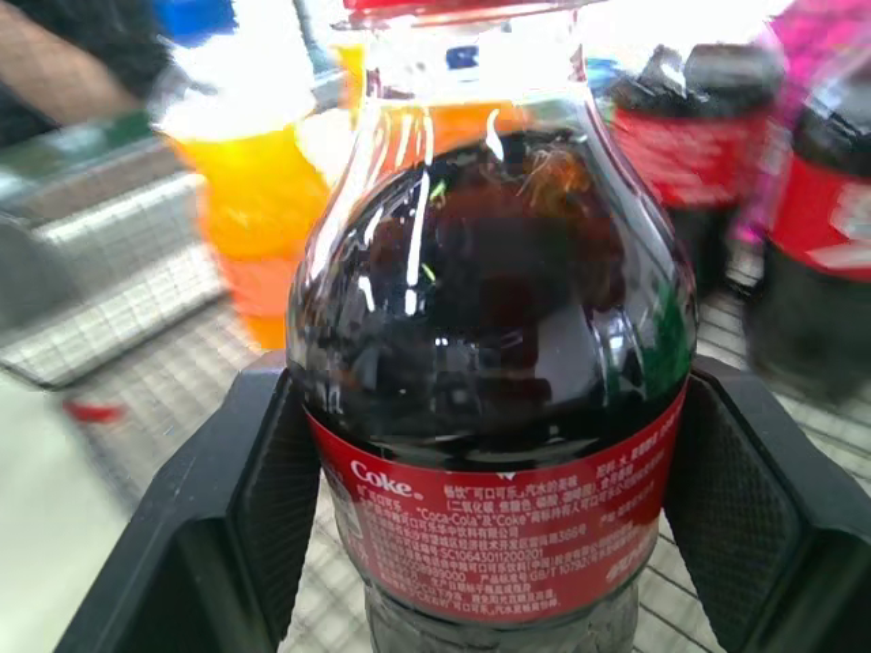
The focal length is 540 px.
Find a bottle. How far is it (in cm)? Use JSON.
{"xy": [500, 497], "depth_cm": 6.0}
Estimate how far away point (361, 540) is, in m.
0.074
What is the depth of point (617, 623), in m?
0.086
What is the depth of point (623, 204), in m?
0.067
